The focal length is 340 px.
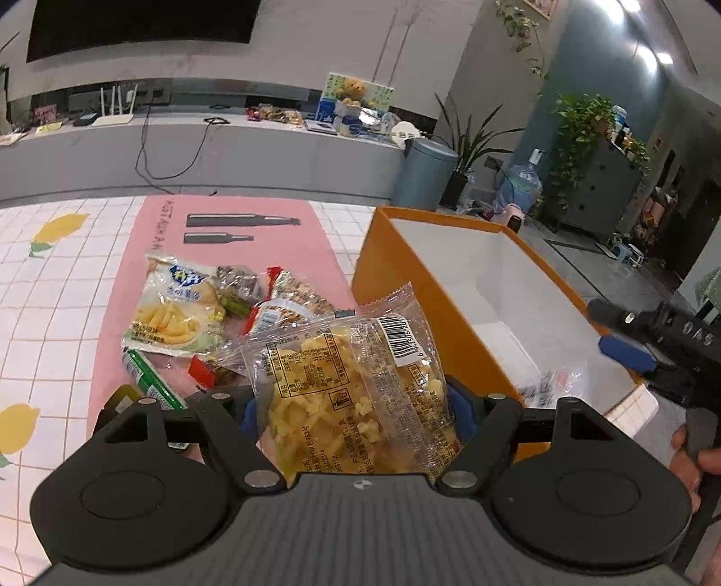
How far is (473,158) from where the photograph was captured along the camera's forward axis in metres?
1.79

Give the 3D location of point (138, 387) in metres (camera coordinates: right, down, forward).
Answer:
(-0.186, 0.073, 0.229)

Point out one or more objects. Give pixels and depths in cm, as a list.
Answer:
- grey bin (426,174): 149.0 cm
- grey bench (225,149): 126.1 cm
- orange box (387,271): 32.7 cm
- pink mat (139,251): 34.9 cm

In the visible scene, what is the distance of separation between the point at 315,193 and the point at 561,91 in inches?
76.84

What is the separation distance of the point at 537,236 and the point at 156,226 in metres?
2.35

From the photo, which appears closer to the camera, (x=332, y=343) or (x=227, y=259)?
(x=332, y=343)

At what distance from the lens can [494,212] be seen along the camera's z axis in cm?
211.4

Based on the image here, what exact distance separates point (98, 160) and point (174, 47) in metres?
0.61

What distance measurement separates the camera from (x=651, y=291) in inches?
96.37

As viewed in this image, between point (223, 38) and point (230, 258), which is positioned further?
point (223, 38)

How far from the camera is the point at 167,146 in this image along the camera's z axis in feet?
3.74

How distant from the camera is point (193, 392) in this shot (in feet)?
0.80

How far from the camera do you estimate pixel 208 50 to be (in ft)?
3.60

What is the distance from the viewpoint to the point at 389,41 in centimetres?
135.2

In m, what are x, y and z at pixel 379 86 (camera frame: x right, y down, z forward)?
(0.089, -1.117, 1.505)

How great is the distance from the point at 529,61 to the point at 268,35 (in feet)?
5.30

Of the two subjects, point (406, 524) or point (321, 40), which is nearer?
point (406, 524)

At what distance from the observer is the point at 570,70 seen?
5.434 ft
